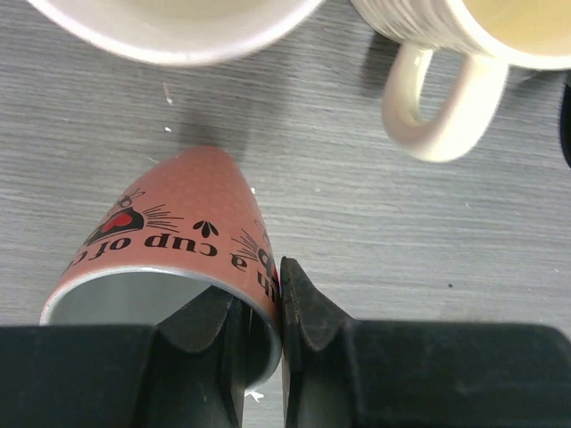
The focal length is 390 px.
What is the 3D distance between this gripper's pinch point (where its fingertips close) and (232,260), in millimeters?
49

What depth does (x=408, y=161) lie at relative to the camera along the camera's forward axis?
0.710ft

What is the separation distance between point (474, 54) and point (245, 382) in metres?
0.124

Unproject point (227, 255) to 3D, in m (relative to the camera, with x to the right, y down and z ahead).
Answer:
(-0.015, 0.011, 0.101)

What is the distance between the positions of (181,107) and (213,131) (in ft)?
0.064

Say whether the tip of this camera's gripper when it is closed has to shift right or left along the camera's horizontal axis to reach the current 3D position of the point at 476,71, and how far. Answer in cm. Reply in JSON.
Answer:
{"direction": "right", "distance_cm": 6.8}

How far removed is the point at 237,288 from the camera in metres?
0.096

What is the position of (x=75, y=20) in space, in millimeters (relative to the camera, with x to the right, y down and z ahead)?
(-42, -39, 75)

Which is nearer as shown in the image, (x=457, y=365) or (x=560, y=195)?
(x=457, y=365)

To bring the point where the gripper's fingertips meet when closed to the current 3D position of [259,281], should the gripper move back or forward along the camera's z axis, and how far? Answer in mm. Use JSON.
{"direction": "back", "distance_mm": 44}

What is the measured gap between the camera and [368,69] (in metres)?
0.189

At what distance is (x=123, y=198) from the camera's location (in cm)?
12.1

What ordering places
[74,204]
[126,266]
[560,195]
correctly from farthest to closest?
[560,195], [74,204], [126,266]

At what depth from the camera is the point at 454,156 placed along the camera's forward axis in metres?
0.137

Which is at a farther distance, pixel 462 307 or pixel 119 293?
pixel 462 307

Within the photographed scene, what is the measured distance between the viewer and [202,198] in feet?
0.391

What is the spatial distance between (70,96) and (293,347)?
0.578 ft

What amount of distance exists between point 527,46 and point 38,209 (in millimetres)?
233

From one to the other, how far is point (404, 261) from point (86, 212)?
19.7 centimetres

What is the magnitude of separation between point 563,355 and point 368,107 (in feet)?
0.584

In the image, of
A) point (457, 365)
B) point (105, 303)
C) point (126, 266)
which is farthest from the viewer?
point (105, 303)

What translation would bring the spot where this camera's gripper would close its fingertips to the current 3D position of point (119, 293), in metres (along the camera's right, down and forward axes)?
(-0.048, 0.009, -0.020)

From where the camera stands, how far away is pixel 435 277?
264 mm

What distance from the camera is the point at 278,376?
30.3 cm

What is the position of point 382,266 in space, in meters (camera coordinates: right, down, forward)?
(0.063, 0.034, 0.254)

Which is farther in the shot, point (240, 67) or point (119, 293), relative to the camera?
point (240, 67)

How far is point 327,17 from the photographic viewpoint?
0.175 metres
